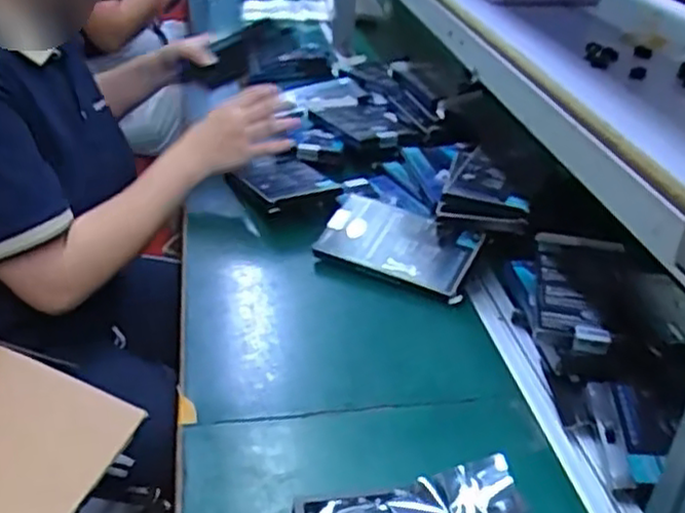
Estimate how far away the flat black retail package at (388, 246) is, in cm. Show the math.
Endpoints: (327, 221), (470, 268)
Real span ≈ 16.6 cm
Span in pixels = √((470 - 327)² + (268 - 221)²) = 151 px
Focal length ≈ 720 px
Depth = focal length · real span / span in pixels = 720 · 16.6 / 151 = 79.2 cm
